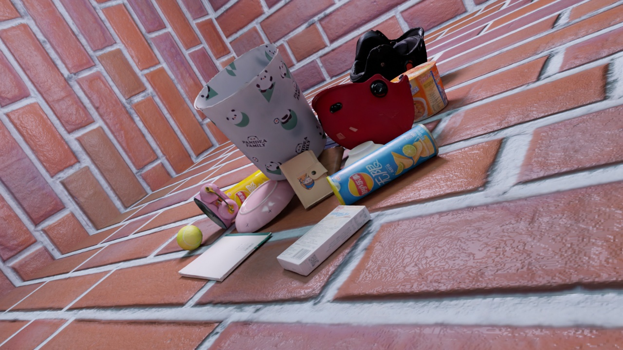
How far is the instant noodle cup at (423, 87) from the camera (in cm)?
116.0
